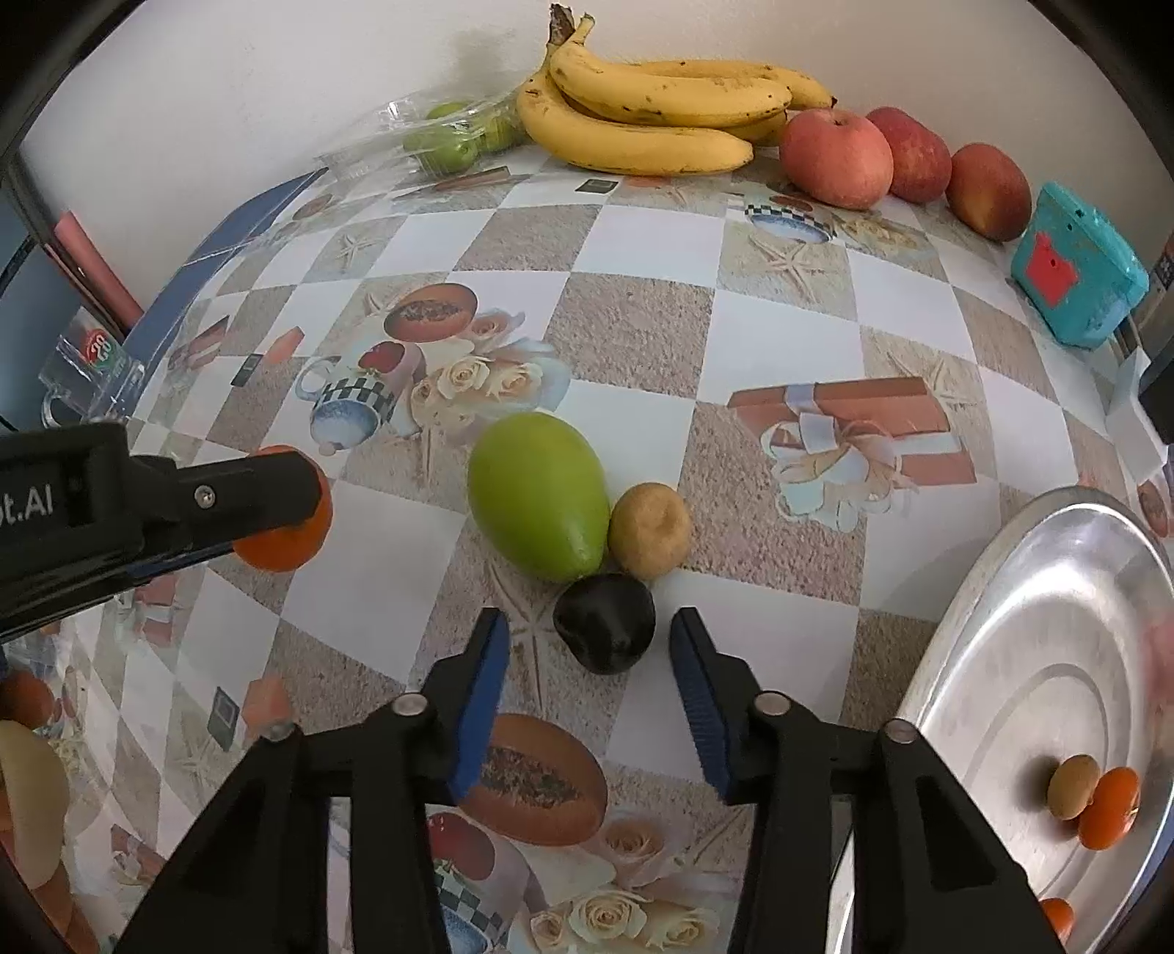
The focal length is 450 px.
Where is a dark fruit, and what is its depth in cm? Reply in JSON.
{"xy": [604, 622], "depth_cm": 11.0}
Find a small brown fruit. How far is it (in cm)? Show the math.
Position in the image: (650, 529)
Edges: (642, 581), (659, 483)
Size in the image = √((659 − 642)² + (581 − 483)²) = 99 px
True size ≈ 2.7 cm
Depth = focal length × true size ÷ size in the image = 450 × 2.7 ÷ 99 = 12.3 cm
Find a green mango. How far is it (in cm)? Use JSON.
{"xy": [538, 494], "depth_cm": 11.4}
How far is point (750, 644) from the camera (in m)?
0.121
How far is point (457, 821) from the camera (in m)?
0.109
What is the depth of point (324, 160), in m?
0.252
